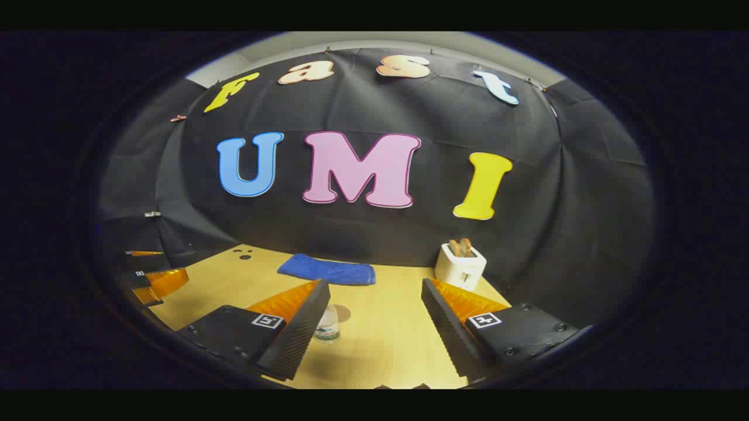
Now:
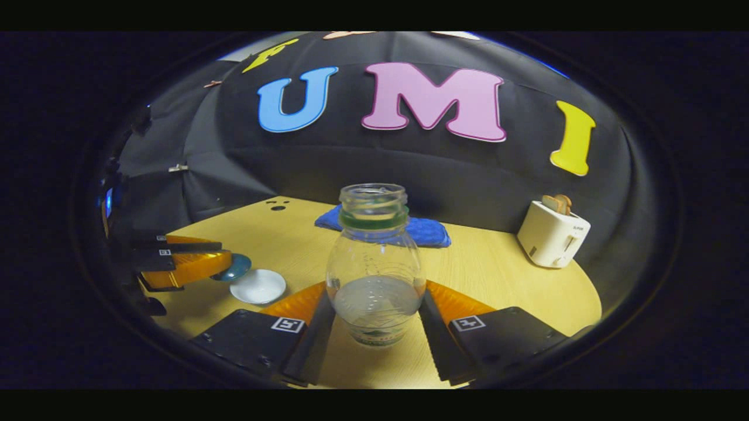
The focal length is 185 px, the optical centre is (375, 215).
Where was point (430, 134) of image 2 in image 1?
[354, 204]
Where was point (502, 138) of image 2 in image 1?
[409, 203]
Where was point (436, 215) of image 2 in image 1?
[368, 259]
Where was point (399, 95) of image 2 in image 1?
[330, 171]
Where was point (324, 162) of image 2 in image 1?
[276, 221]
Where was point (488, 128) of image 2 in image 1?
[398, 197]
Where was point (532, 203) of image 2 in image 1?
[441, 247]
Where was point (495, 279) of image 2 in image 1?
[404, 306]
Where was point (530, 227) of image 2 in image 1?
[440, 265]
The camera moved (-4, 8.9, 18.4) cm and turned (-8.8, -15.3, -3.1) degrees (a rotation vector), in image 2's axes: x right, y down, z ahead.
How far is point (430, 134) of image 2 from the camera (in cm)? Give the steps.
Match in image 1: (354, 204)
Lens distortion: too large to triangulate
Depth: about 40.3 cm
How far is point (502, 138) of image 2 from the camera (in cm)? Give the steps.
Match in image 1: (409, 203)
Lens distortion: too large to triangulate
Depth: about 34.6 cm
